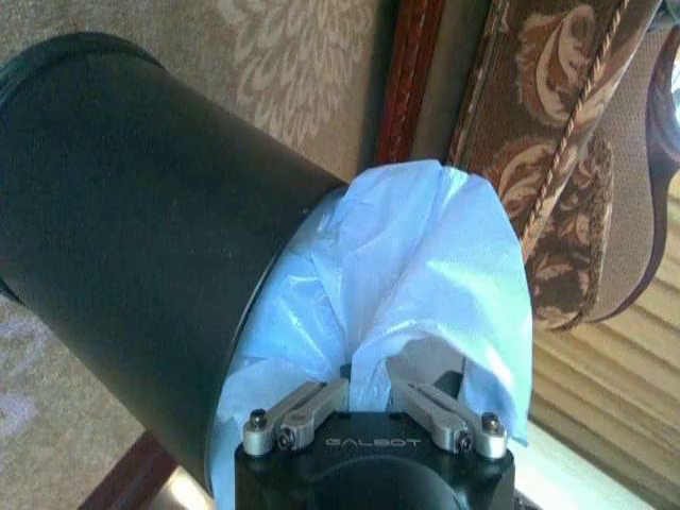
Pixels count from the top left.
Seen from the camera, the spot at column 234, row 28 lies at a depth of 44.8 cm.
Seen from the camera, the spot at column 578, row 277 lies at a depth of 135.6 cm.
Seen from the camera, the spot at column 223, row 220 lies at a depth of 22.0 cm.
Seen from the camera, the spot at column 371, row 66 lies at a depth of 80.2 cm.
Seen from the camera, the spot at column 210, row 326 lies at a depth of 20.5 cm.
